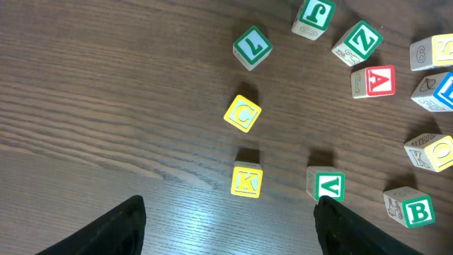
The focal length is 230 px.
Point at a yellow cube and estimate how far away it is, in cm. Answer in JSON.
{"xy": [244, 110], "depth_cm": 23.5}
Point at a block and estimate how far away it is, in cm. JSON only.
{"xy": [408, 202], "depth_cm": 23.7}
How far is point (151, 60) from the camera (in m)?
0.27
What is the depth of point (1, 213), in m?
0.28
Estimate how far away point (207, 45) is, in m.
0.26
